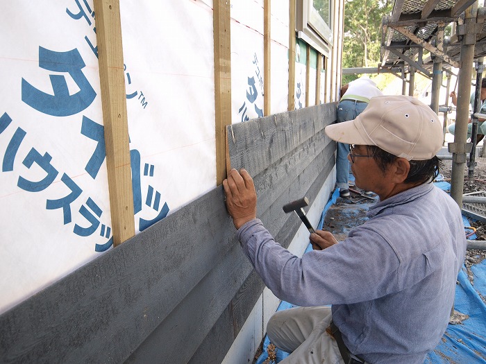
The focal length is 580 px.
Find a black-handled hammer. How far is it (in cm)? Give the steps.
Position in the image: (300, 211)
Opposite edges: (292, 201), (314, 231)
Apparent size = sqrt((314 - 292)^2 + (231 - 201)^2) = 37 px
Actual size ≈ 10.4 cm
Distance from the camera = focal length * actual size / apparent size = 580 * 10.4 / 37 = 163.0 cm
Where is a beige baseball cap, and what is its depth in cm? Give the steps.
Position in the image: (393, 128)
Opposite edges: (328, 125), (441, 131)
Apparent size = sqrt((441 - 328)^2 + (131 - 125)^2) = 113 px
Actual size ≈ 26.9 cm
Distance from the camera = focal length * actual size / apparent size = 580 * 26.9 / 113 = 138.1 cm
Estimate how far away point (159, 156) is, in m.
1.206
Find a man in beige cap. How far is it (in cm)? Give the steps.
Position in the image: (373, 254)
Opposite edges: (325, 362), (419, 102)
Apparent size = sqrt((419 - 325)^2 + (362 - 102)^2) = 276 px
Actual size ≈ 64.7 cm
Distance from the camera = focal length * actual size / apparent size = 580 * 64.7 / 276 = 136.0 cm
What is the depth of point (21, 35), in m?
0.920
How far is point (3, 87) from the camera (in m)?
0.905
